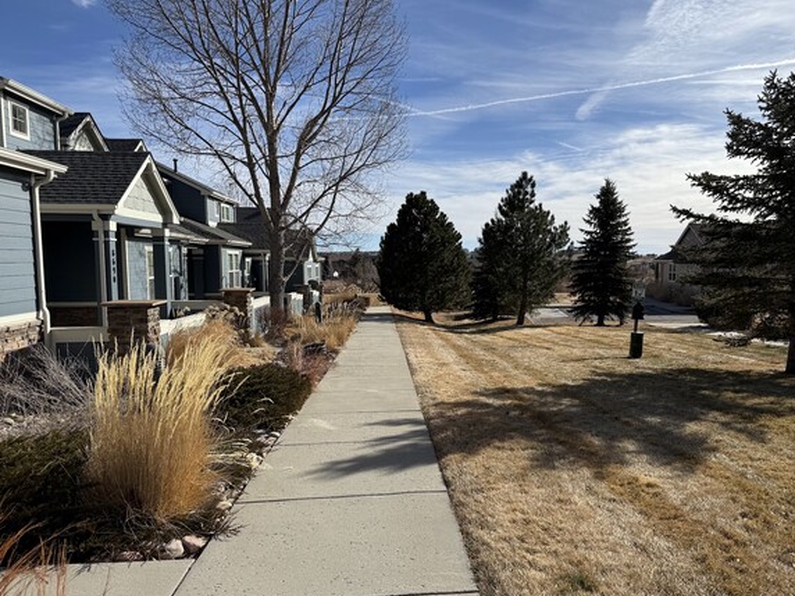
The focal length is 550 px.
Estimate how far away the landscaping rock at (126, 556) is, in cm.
360.7
